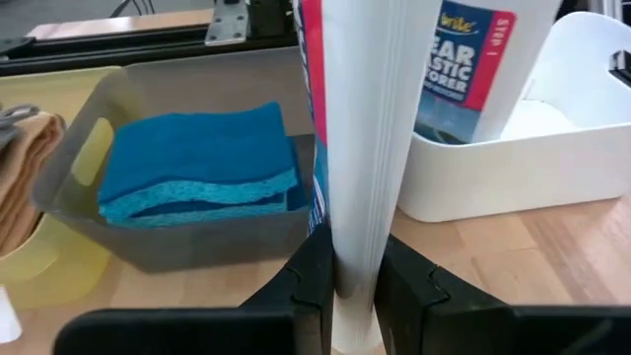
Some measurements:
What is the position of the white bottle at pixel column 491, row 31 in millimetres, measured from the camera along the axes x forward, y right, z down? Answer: (133, 73, -63)
